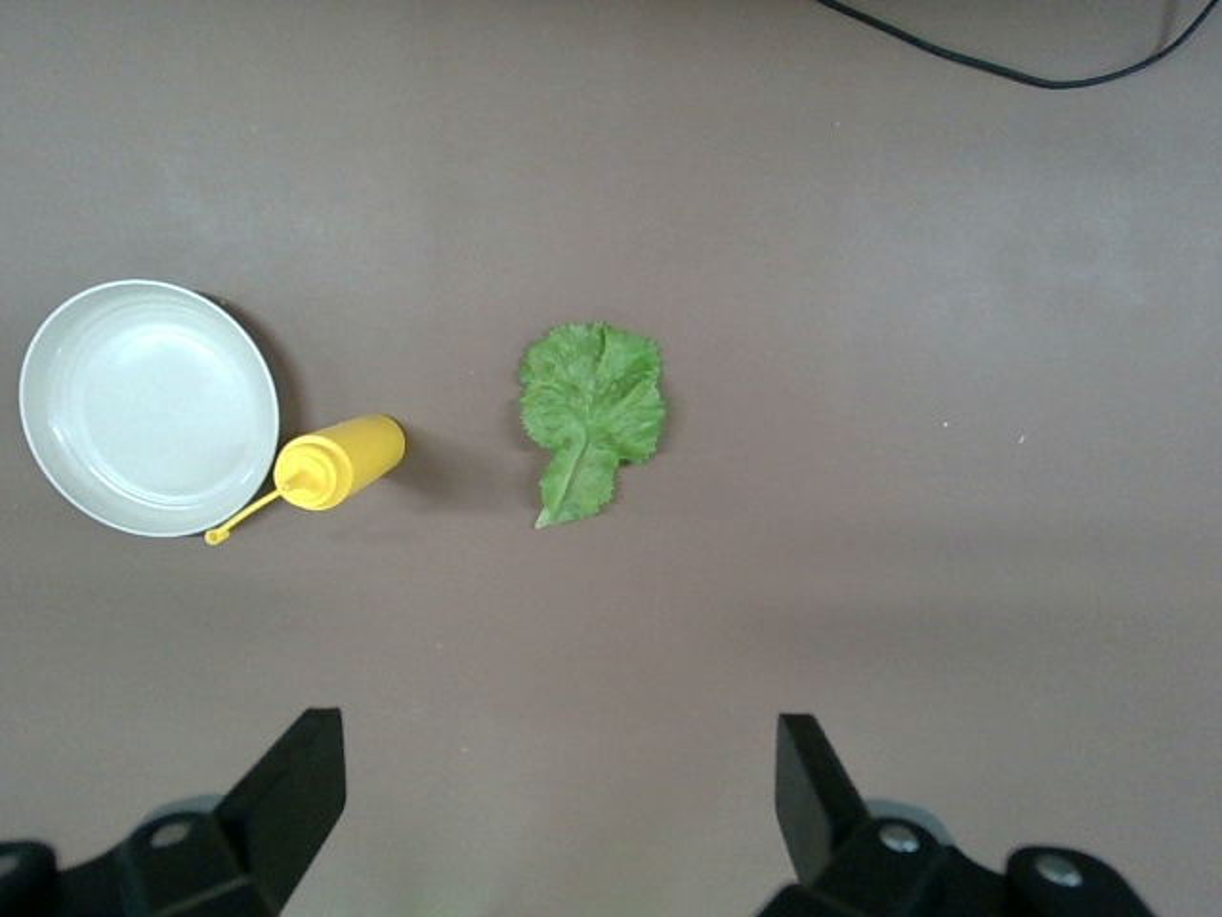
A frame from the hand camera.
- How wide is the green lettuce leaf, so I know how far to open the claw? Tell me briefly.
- The green lettuce leaf: about 11.0cm.
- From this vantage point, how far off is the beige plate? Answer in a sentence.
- It's roughly 58.3cm from the lens.
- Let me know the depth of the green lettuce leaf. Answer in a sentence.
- It's about 56.9cm away.
